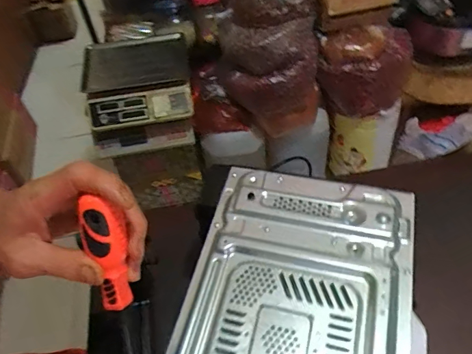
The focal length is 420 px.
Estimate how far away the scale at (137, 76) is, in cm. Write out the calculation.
Edges: (81, 89), (189, 74)
Real span ≈ 36.2 cm
Apparent span = √((189 − 81)² + (89 − 74)²) = 109 px
Distance = focal length × real span / apparent span = 420 × 36.2 / 109 = 139.5 cm
